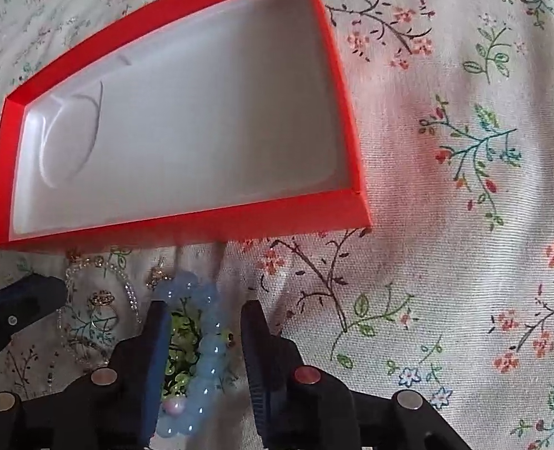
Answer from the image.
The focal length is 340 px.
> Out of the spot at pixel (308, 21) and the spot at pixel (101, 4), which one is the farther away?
spot at pixel (101, 4)
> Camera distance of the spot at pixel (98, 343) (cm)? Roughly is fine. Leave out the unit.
16
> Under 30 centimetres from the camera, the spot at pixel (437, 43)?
yes
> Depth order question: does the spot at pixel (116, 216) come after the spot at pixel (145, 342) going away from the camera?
yes
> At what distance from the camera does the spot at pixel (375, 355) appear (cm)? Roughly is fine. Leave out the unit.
12
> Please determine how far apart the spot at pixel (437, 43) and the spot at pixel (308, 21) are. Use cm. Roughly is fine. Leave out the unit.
7
